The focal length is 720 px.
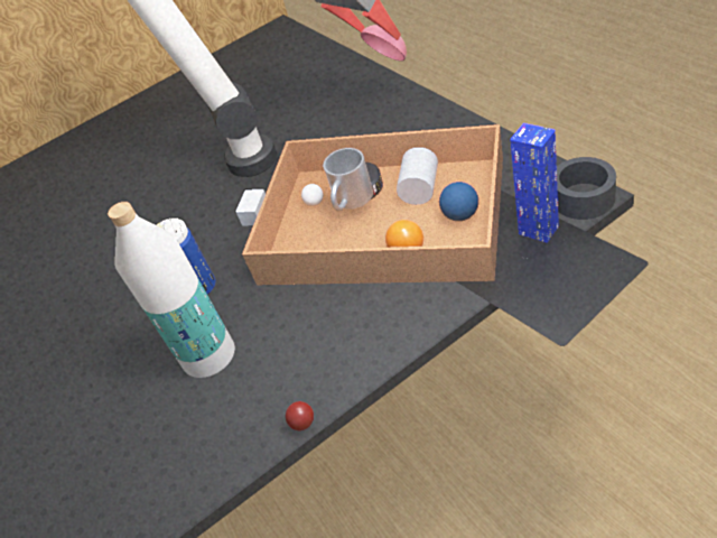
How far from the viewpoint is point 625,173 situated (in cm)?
255.2

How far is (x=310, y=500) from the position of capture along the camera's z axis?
76.75 inches

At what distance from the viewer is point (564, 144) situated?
273.7cm

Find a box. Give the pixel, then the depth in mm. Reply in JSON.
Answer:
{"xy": [536, 181], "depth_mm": 1061}

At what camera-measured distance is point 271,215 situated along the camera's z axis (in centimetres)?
127.8

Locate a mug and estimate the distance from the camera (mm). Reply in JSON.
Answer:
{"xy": [351, 184], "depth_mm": 1209}

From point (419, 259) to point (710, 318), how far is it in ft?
4.38

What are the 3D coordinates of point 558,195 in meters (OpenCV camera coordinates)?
(0.322, -0.118, 1.157)

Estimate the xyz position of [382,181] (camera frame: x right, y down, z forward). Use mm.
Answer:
(44, -162, 1321)

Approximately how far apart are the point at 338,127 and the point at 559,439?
1.03 m

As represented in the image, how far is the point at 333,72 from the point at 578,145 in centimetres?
138.1

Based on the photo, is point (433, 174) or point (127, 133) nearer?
point (433, 174)

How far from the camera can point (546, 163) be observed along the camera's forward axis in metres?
1.04

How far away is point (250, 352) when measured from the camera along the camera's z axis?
1.12 meters

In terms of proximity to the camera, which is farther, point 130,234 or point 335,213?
point 335,213

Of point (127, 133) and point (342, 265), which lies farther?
point (127, 133)

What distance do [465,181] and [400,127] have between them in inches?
9.21

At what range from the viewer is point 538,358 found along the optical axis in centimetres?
210.1

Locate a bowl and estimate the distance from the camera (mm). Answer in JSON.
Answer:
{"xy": [382, 44], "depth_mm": 1454}

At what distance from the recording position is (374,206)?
4.238 feet
